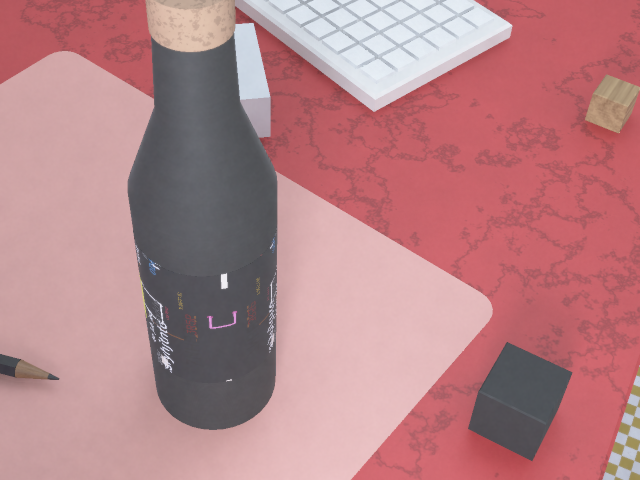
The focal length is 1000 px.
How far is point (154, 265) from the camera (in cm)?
40.5
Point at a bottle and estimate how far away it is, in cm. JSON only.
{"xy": [205, 224], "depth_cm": 38.1}
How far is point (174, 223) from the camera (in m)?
0.381
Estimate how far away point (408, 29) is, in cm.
68.6
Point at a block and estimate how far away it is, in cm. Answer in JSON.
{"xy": [612, 103], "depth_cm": 63.1}
